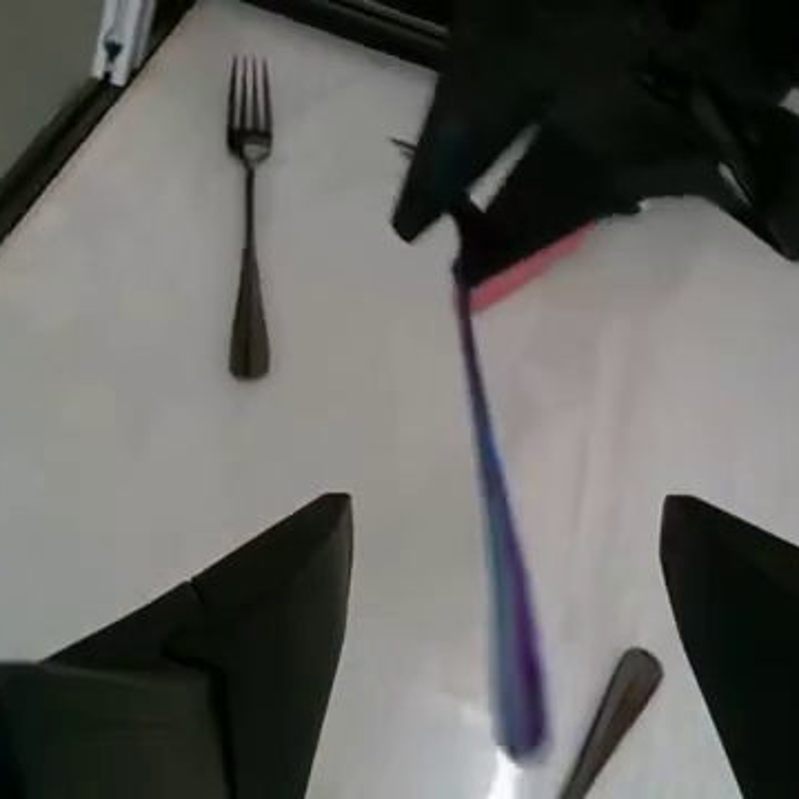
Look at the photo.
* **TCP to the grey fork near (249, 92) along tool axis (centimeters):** 36.5
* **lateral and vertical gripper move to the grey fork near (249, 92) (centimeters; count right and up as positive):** -12.6, 8.0
